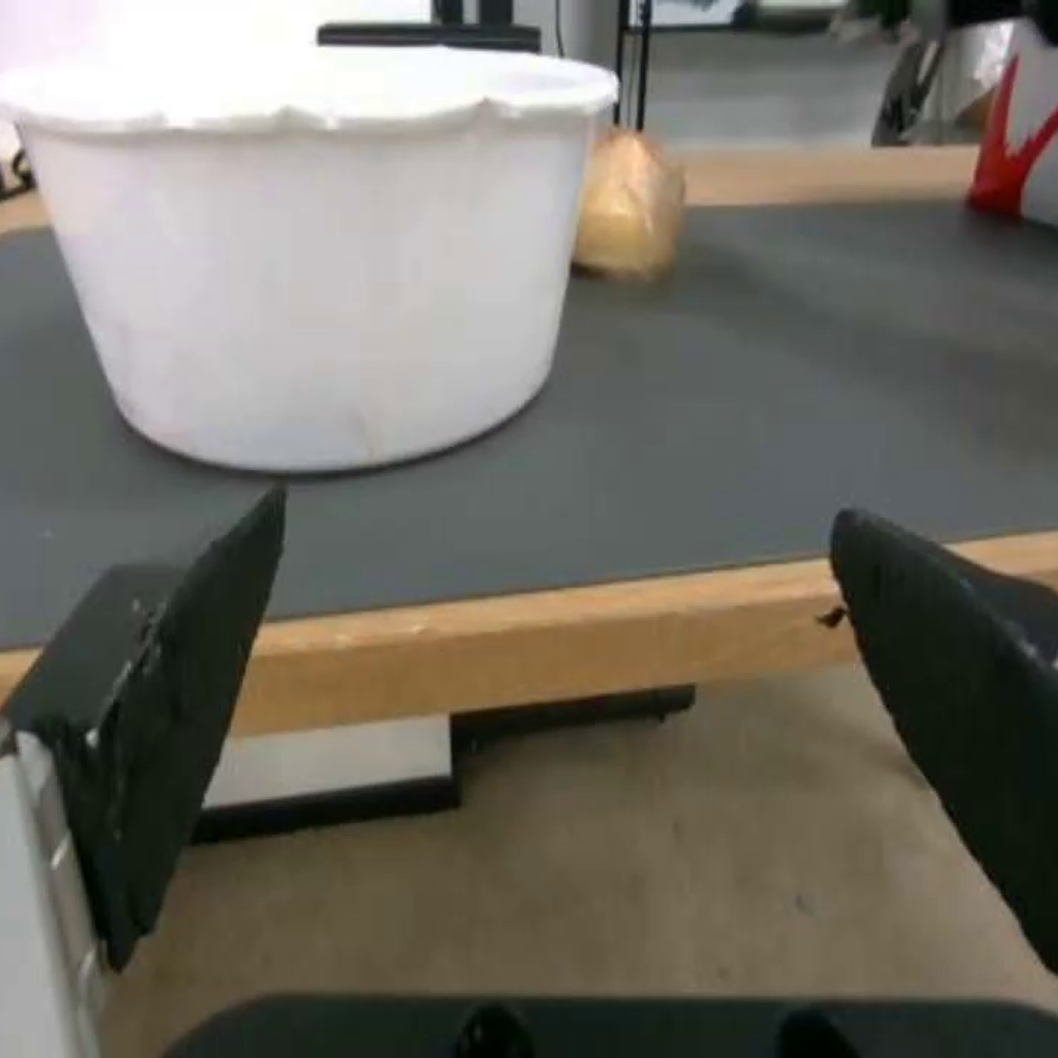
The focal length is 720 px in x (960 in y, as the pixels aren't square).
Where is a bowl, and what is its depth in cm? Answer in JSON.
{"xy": [309, 249], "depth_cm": 20.8}
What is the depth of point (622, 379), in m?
0.32
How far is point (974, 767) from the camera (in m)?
0.09
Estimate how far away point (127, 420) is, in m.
0.28
